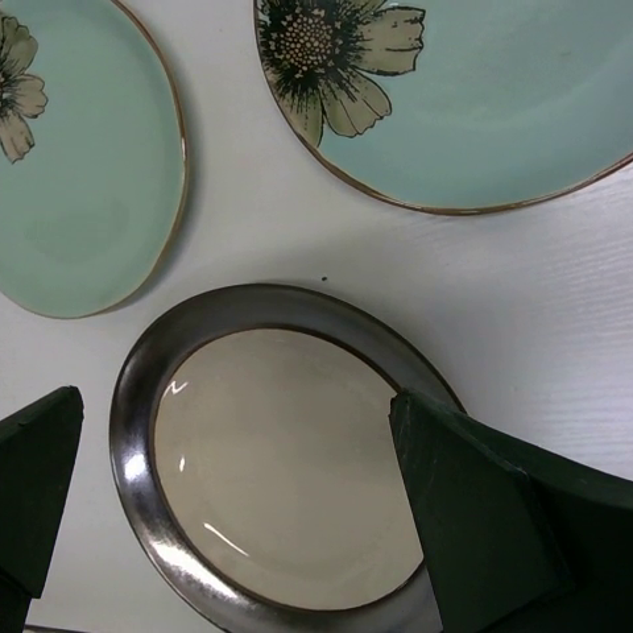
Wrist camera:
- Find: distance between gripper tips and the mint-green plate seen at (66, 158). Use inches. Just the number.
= 9.7
